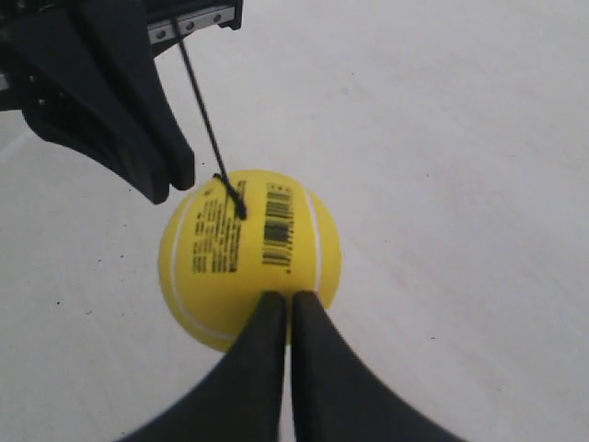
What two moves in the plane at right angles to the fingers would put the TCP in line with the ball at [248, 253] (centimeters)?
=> 1.1 cm left, 1.8 cm up
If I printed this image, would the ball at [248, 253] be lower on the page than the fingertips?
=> no
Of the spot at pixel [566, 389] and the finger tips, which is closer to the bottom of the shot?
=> the spot at pixel [566, 389]
